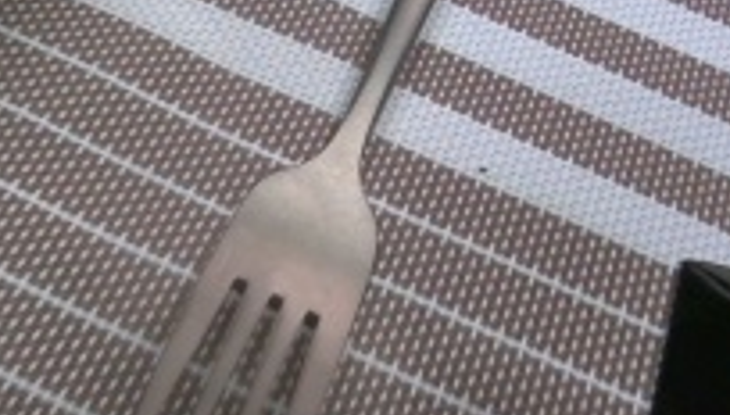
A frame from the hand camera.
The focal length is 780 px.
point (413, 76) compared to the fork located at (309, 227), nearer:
The fork located at (309, 227).
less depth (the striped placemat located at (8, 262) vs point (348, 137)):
The striped placemat located at (8, 262).
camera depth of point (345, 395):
0.11 m.
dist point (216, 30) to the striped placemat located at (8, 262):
0.05 m.
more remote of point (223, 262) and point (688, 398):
Point (223, 262).
